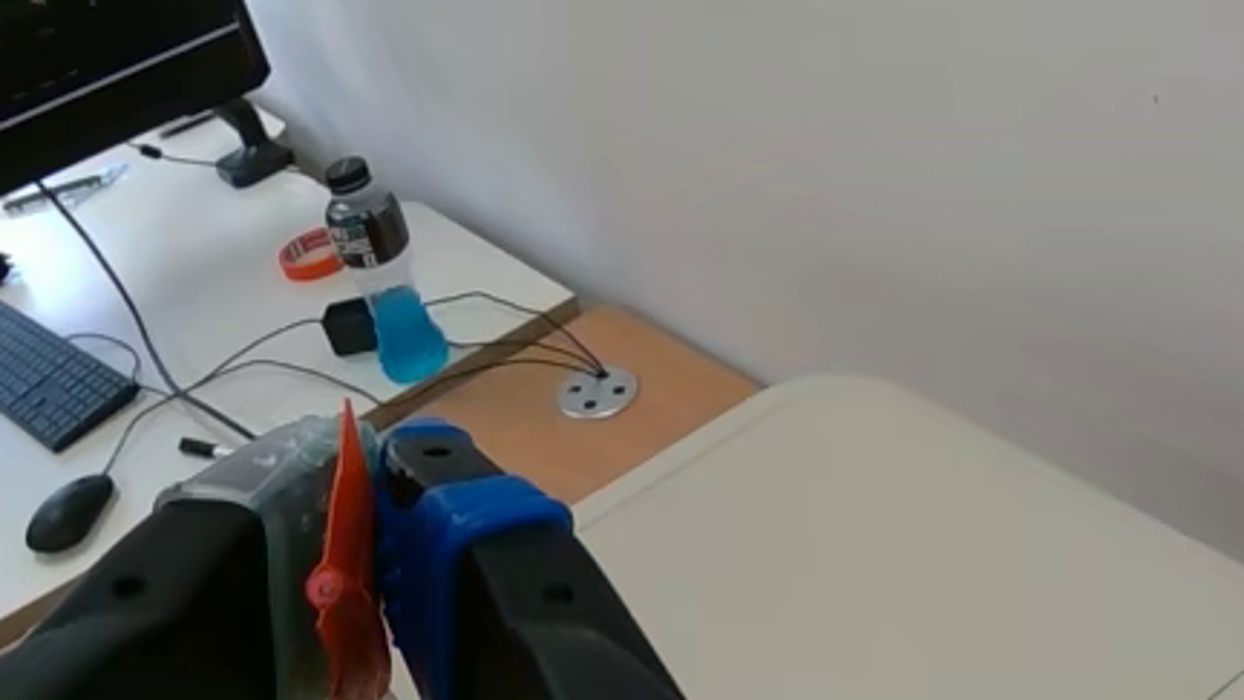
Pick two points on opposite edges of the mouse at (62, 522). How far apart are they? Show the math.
Physical span ≈ 9.7 cm
Edge pixels: (35, 550), (109, 476)
Span in pixels = √((109 - 35)² + (550 - 476)²) = 105 px
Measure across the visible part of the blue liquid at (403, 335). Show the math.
Physical span ≈ 9.2 cm
Edge pixels: (383, 295), (425, 378)
Span in pixels = √((425 - 383)² + (378 - 295)²) = 93 px
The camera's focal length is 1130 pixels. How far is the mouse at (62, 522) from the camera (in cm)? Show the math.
Depth = focal length · physical span / span in pixels = 1130 · 9.7 / 105 = 104.4 cm
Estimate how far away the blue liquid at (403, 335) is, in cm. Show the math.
Depth = focal length · physical span / span in pixels = 1130 · 9.2 / 93 = 111.8 cm
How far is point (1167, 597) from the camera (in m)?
0.465
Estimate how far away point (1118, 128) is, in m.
0.581
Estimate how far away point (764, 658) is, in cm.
49.7
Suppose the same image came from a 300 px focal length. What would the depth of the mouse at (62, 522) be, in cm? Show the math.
Depth = focal length · physical span / span in pixels = 300 · 9.7 / 105 = 27.7 cm
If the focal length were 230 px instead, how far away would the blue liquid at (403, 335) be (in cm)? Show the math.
Depth = focal length · physical span / span in pixels = 230 · 9.2 / 93 = 22.8 cm
